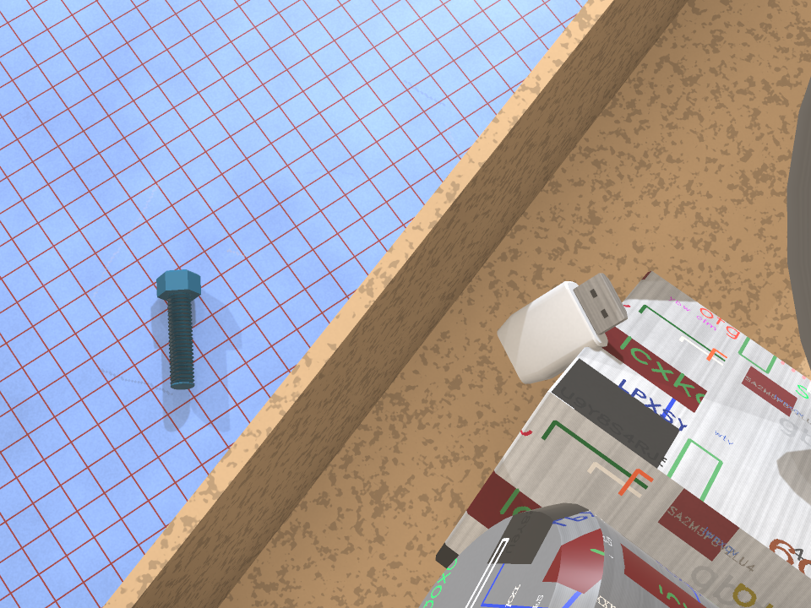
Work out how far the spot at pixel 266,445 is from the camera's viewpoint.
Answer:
approximately 354 millimeters
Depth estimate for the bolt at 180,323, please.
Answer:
approximately 471 millimeters
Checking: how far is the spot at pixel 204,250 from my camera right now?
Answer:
approximately 489 millimeters
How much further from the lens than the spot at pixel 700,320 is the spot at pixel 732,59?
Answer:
approximately 84 millimeters
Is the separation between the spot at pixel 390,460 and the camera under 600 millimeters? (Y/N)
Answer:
Y
